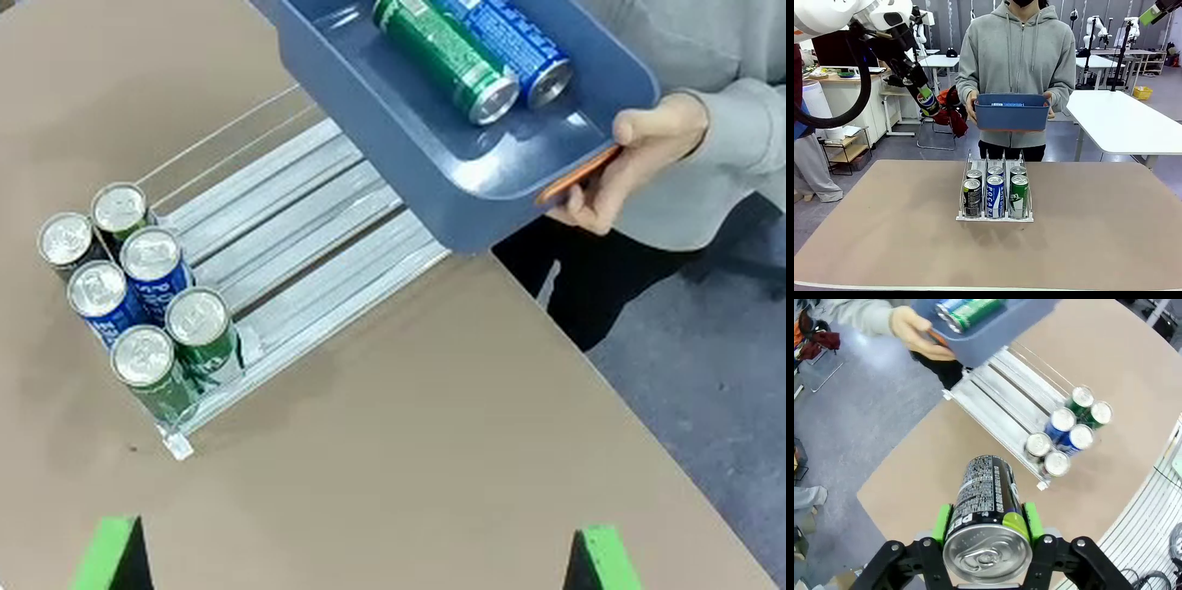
What's the distance to the green can at (441, 53) from the camera position in cm? Answer in JSON.
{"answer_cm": 60.6}
How far from the camera would you say the blue can at (500, 33) is in cm? Answer in JSON.
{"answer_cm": 60.6}
What's the distance from my viewpoint to the spot at pixel (290, 153) in cm? Answer in JSON.
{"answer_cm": 84.2}
how far away is the blue can at (500, 33) from the green can at (441, 53)
[cm] Answer in JSON.
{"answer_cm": 5.1}
how far is the spot at pixel (196, 243) from the spot at pixel (59, 76) in real life
[cm] Answer in JSON.
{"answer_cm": 31.5}
